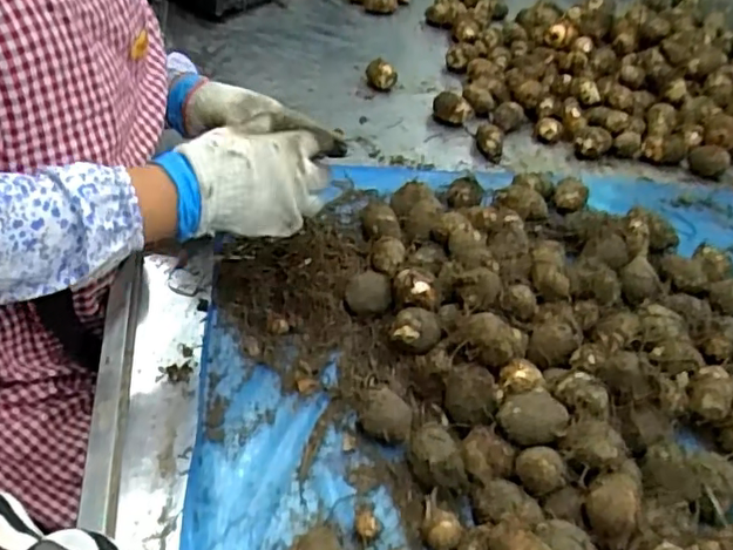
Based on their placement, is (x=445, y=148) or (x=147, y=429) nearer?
(x=147, y=429)

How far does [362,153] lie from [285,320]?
31.6 cm

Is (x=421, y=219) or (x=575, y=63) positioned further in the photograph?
(x=575, y=63)

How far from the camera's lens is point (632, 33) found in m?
1.06

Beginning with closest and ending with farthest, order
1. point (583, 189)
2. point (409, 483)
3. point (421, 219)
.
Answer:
point (409, 483) < point (421, 219) < point (583, 189)

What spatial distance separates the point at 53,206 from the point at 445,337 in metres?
0.33

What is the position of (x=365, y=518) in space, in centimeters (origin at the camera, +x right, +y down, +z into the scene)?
(-0.1, 17.4, 49.3)

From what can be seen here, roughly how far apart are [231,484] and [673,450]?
0.33m

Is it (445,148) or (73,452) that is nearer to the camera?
(73,452)

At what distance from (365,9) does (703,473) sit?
894 mm

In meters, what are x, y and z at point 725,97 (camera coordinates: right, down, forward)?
(0.477, -0.237, 0.966)

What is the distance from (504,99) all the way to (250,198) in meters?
0.53

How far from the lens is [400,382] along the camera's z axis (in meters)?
0.59

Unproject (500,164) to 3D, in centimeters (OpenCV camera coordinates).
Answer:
(16.5, -13.7, 87.4)

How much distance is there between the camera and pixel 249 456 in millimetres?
527

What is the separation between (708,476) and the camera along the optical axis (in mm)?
534

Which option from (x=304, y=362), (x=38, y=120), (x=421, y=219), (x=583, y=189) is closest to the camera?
(x=38, y=120)

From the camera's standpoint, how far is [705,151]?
896mm

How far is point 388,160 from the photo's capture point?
33.75 inches

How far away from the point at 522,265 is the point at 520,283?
0.06 metres

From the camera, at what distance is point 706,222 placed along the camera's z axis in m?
0.82

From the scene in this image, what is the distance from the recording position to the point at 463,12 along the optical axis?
1120mm

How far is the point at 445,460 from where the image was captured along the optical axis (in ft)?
1.68
